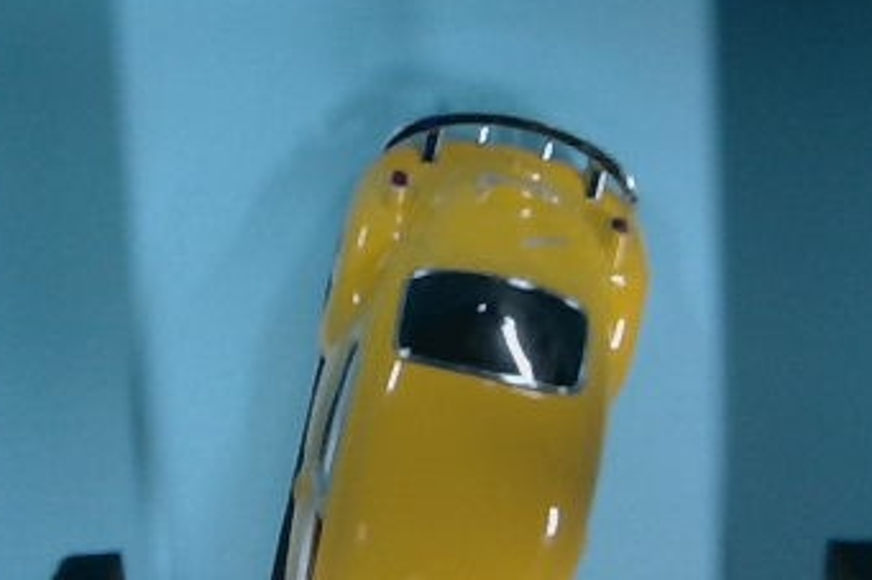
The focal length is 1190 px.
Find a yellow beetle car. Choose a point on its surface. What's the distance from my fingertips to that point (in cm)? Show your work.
Where the fingertips would meet: pixel (466, 578), depth ≈ 16.0 cm
Yellow beetle car: pixel (489, 277), depth ≈ 16.5 cm
Forward = object depth - fingertip depth = 16.5 - 16.0 = 0.5 cm
Right of the fingertips ≈ 0.4 cm
Down from the fingertips ≈ -4.0 cm
Total distance = √(forward² + right² + down²) = √(0.5² + 0.4² + (-4.0)²) = 4.1 cm
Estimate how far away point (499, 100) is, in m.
0.197
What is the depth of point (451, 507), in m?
0.165
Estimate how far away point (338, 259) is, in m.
0.182
